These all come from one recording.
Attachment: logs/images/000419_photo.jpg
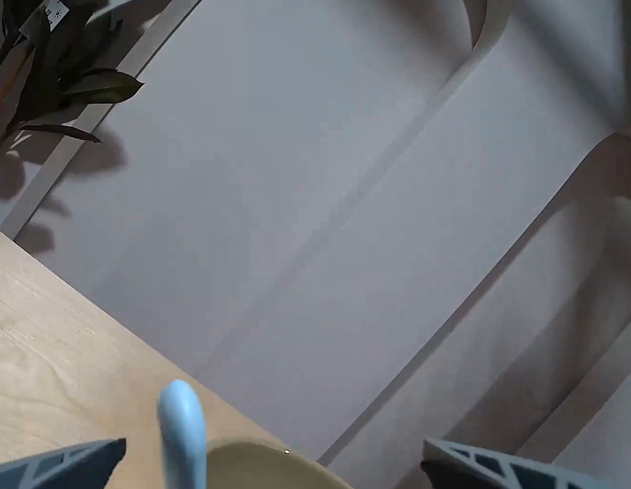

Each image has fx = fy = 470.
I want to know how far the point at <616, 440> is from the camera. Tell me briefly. I'd say 1.8m.
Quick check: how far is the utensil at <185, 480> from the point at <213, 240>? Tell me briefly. I'd say 1.5m.
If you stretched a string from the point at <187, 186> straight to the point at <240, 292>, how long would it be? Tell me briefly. It comes to 0.4m.
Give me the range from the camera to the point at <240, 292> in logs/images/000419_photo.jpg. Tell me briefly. It's about 1.6m away.
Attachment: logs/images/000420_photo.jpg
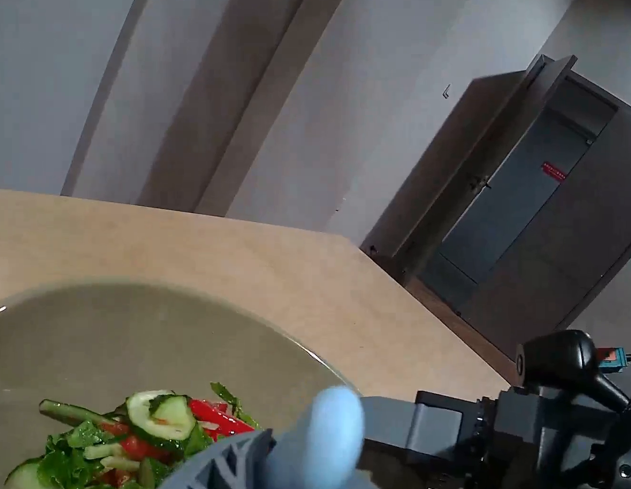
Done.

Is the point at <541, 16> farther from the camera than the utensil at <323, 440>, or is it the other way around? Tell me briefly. The more distant is the point at <541, 16>.
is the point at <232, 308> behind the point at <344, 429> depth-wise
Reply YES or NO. YES
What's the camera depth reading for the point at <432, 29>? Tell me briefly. Close to 2.4m.
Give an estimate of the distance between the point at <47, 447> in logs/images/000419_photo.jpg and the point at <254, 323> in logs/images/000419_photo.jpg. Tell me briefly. Roughly 1.2m.
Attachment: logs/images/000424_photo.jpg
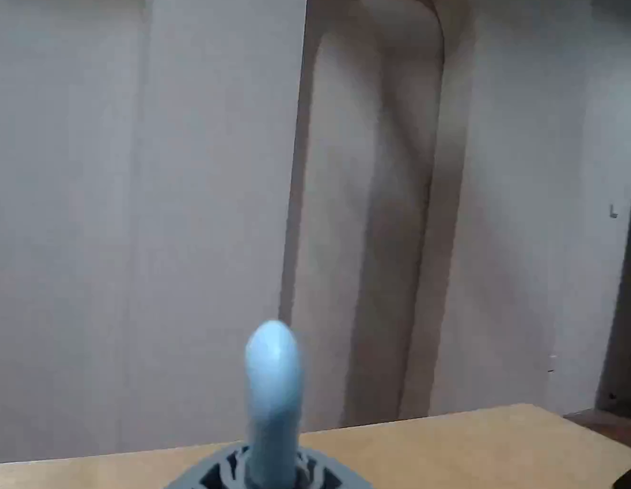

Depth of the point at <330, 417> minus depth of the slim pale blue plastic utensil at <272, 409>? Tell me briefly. 1.9m farther.
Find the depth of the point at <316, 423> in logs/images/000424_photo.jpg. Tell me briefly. Roughly 1.9m from the viewpoint.
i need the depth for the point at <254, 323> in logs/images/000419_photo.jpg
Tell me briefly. 1.5m.
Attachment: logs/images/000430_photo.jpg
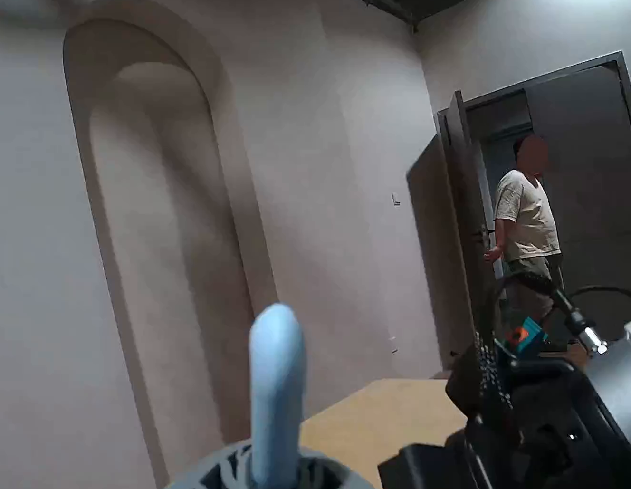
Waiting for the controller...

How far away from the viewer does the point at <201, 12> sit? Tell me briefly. I'd say 2.1m.
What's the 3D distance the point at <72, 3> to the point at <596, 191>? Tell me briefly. My estimate is 3.7m.
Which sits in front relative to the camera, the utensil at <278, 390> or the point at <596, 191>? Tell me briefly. The utensil at <278, 390>, it seems.
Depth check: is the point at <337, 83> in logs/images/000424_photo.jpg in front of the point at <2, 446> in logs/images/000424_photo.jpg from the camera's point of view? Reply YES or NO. NO
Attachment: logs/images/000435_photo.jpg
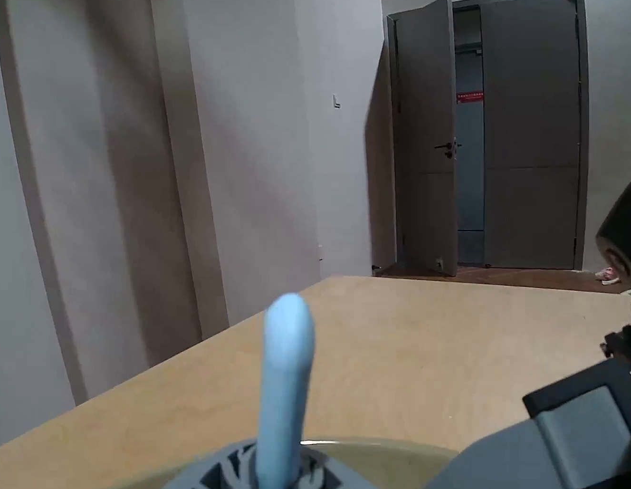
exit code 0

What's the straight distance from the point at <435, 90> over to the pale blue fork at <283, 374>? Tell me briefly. I'd say 4.2m.
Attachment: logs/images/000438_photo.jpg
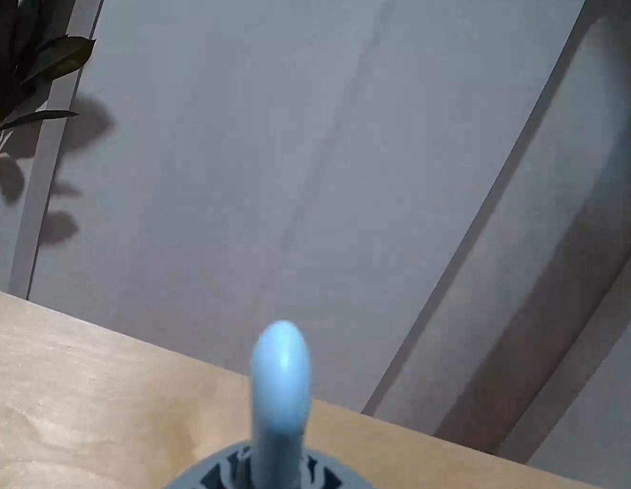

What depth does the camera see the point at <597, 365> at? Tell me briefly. Looks like 1.7m.
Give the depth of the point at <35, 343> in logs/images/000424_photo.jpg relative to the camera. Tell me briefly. Around 1.3m.
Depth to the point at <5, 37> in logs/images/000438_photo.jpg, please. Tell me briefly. 1.1m from the camera.
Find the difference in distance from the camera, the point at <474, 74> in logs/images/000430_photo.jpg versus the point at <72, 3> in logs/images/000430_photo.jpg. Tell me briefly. 2.6m more distance.
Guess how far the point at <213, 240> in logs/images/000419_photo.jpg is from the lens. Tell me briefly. Looks like 1.6m.
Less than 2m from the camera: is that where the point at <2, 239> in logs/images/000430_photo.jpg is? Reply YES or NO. YES
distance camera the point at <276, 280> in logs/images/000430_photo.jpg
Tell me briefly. I'd estimate 2.1m.
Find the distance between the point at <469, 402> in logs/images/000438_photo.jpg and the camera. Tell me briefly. About 1.9m.
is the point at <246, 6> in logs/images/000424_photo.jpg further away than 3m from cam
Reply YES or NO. NO
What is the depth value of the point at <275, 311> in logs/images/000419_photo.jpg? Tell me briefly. About 1.5m.
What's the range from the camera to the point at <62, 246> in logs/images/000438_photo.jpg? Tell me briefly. 1.5m, roughly.
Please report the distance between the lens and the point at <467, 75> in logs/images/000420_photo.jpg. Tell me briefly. The camera is 3.4m from the point at <467, 75> in logs/images/000420_photo.jpg.
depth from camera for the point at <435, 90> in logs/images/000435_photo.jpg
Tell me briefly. It's 3.9m away.
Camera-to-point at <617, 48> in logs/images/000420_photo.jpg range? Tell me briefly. I'd say 3.6m.
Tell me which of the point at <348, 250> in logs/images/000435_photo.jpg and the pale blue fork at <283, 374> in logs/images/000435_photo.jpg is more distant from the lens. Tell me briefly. The point at <348, 250> in logs/images/000435_photo.jpg is deeper.
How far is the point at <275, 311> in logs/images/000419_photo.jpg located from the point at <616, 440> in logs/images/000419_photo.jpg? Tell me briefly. Close to 1.5m.
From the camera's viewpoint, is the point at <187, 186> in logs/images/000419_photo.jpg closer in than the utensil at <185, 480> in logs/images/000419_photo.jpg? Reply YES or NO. NO
